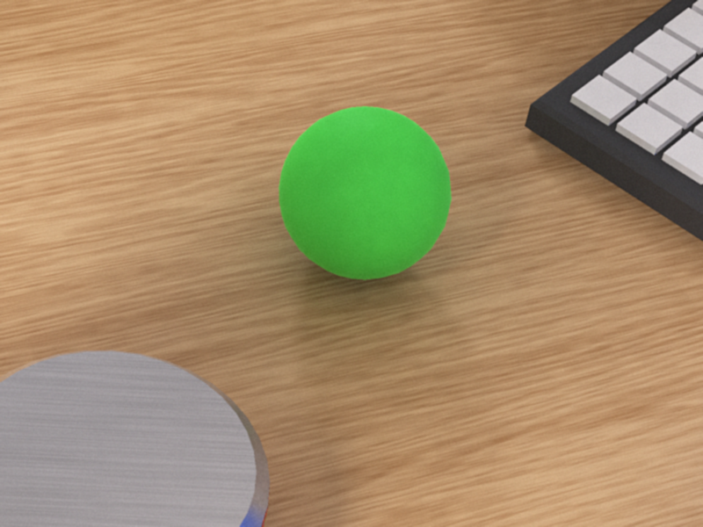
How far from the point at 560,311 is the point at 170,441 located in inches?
6.10

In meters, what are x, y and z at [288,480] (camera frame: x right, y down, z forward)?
(-0.018, 0.061, 0.546)

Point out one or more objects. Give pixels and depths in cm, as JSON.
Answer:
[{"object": "ball", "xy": [365, 192], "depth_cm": 56.8}]

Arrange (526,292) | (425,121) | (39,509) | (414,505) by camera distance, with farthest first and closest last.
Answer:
(425,121) > (526,292) > (414,505) > (39,509)

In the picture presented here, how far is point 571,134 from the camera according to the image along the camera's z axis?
0.652 metres

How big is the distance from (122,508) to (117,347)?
0.301 ft

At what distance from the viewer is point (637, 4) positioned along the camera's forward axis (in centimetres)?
72.5

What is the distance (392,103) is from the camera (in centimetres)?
66.6

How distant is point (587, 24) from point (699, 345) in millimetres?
157

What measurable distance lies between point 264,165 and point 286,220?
0.172 feet

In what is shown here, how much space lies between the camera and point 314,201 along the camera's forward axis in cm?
57.3

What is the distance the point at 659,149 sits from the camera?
64.6 cm

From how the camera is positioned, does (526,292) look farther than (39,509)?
Yes

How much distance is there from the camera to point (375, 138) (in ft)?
1.879

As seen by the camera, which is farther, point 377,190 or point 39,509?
point 377,190

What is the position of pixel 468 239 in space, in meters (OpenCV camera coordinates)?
(0.038, -0.008, 0.625)

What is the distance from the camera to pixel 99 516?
0.486m

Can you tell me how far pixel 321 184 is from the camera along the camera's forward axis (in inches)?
22.49
